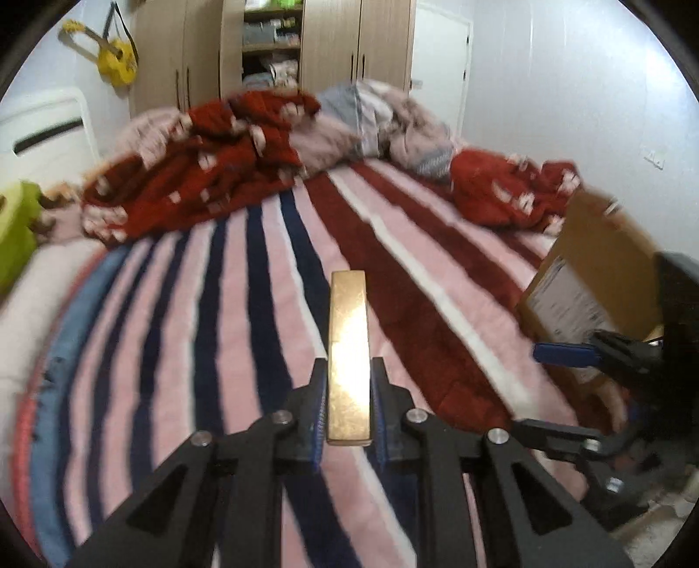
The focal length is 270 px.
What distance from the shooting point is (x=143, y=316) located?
0.275 m

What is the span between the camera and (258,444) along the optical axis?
6.2 centimetres

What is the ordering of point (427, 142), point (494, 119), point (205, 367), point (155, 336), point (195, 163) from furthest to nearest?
point (494, 119), point (427, 142), point (195, 163), point (155, 336), point (205, 367)

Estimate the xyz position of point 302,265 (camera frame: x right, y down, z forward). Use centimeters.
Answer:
(-6.3, -4.1, 35.8)

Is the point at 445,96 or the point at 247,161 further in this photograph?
the point at 445,96

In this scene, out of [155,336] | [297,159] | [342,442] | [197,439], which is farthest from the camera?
[297,159]

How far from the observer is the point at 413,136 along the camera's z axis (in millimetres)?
735

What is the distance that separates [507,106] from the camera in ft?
5.796

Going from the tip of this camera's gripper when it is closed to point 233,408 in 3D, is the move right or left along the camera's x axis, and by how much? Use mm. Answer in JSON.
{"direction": "left", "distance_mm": 101}

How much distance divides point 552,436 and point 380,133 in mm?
922

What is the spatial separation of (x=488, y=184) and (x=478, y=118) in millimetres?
2698

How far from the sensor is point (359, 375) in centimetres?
10.8

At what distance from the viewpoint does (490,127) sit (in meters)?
2.095

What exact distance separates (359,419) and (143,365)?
263mm

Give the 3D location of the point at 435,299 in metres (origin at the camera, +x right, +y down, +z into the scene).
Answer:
(0.104, 0.004, 0.313)

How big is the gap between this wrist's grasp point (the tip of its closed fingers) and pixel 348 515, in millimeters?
125

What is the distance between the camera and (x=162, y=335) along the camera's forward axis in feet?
0.841

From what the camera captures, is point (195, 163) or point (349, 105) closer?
point (195, 163)

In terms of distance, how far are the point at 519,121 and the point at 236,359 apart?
282.5cm

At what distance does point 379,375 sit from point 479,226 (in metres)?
0.463

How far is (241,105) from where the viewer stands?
49.8 centimetres

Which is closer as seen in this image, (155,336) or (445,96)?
(155,336)

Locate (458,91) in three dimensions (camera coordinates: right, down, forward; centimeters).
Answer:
(123.0, -228.9, 216.9)

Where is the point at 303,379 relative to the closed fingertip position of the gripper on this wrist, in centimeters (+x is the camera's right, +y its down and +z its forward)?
(-4.1, 4.1, 10.0)

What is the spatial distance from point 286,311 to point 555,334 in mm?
315

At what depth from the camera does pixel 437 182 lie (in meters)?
0.672

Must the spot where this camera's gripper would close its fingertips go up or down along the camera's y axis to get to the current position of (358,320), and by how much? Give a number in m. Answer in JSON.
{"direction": "up", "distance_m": 0.023}
